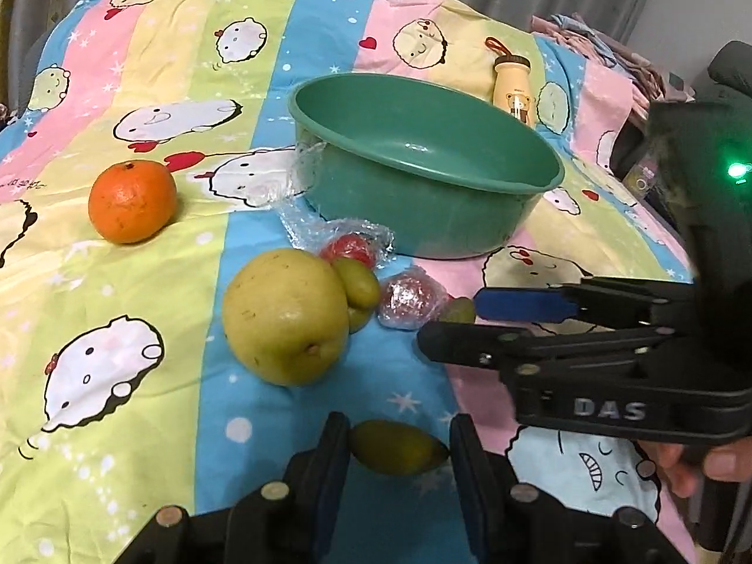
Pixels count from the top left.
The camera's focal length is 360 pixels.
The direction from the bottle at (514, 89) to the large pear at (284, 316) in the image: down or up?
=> Down.
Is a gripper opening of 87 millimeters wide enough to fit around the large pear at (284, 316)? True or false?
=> True.
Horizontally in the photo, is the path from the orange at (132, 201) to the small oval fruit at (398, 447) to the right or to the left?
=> Right.
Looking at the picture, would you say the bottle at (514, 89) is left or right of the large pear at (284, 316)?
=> Right.
